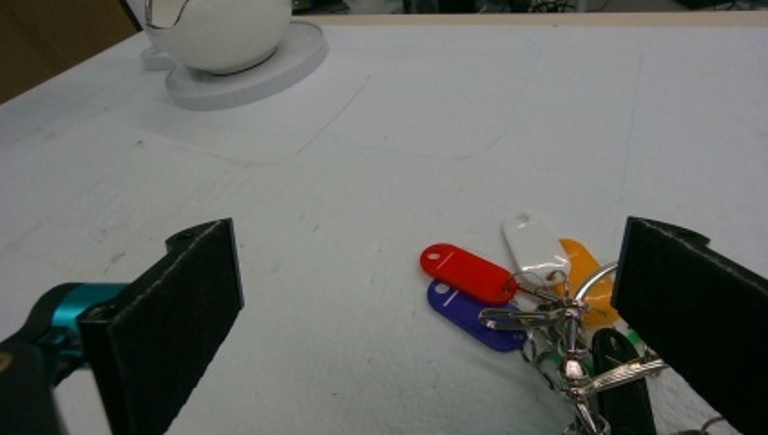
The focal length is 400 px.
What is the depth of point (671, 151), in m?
0.216
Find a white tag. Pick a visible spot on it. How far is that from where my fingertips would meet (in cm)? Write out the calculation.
Where the fingertips would meet: pixel (415, 240), depth ≈ 11.2 cm
White tag: pixel (542, 263), depth ≈ 17.3 cm
Ahead = object depth - fingertip depth = 17.3 - 11.2 = 6.1 cm
Right of the fingertips ≈ 6.1 cm
Down from the fingertips ≈ 1.4 cm
Distance = sqrt(ahead^2 + right^2 + down^2) = sqrt(6.1^2 + 6.1^2 + 1.4^2) = 8.7 cm
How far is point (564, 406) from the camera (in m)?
0.140
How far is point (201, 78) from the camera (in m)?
0.381
